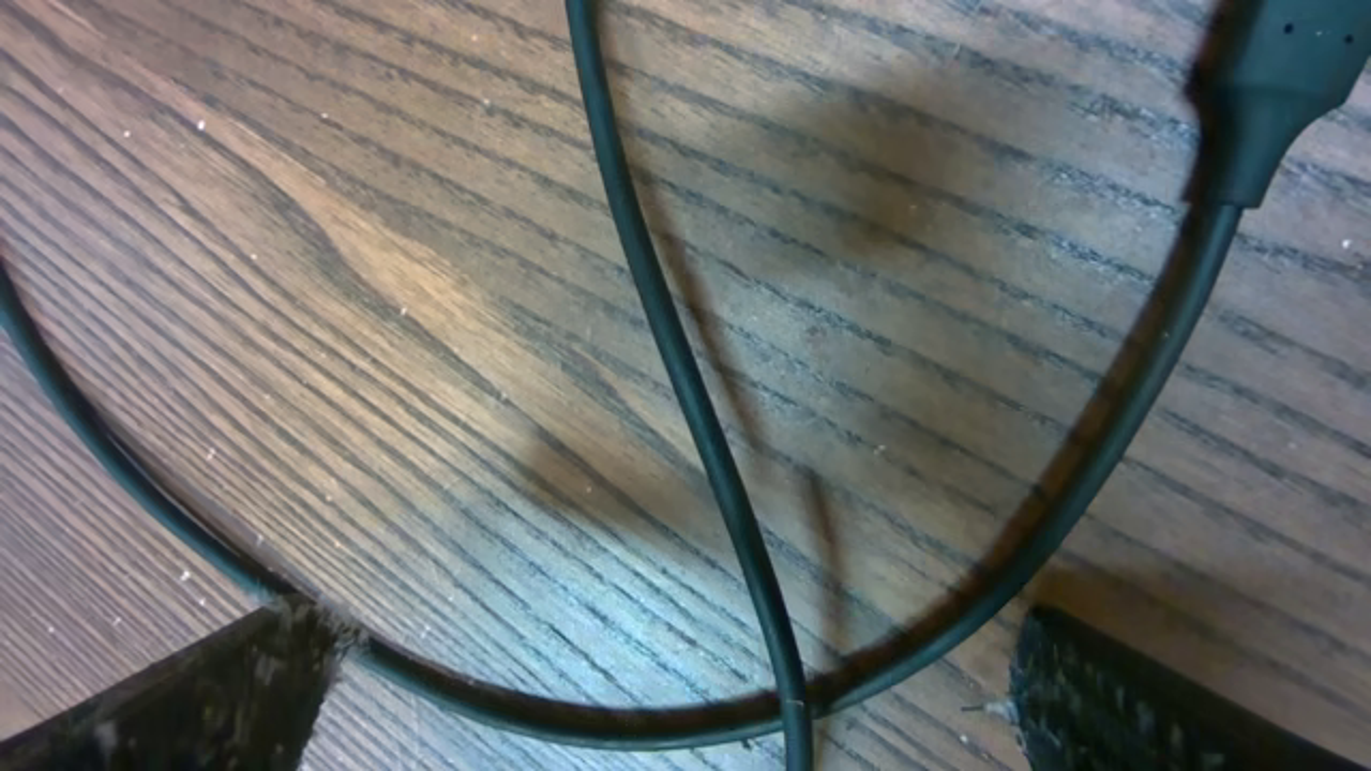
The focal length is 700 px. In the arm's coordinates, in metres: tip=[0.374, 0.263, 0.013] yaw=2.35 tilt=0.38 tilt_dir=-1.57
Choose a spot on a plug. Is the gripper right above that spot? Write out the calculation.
Plug: pixel (1292, 61)
Going straight down, the gripper lands at: (711, 578)
Offset right in the picture: about 0.065 m
Offset up in the picture: about 0.072 m
Picture right, in the arm's axes = (cos(yaw), sin(yaw)) = (cos(2.35), sin(2.35)) = (-0.703, 0.711)
Picture up, in the arm's axes = (-sin(yaw), cos(yaw)) = (-0.711, -0.703)
Move = offset right * picture right + offset up * picture up = 0.065 * (-0.703, 0.711) + 0.072 * (-0.711, -0.703) = (-0.097, -0.004) m
Goal = tip + move = (0.374, 0.263) + (-0.097, -0.004) = (0.277, 0.259) m
Length of the move = sqrt((-0.097)^2 + (-0.004)^2) = 0.097 m
Lined up (within 0.02 m)? 0.097 >= 0.02, so no
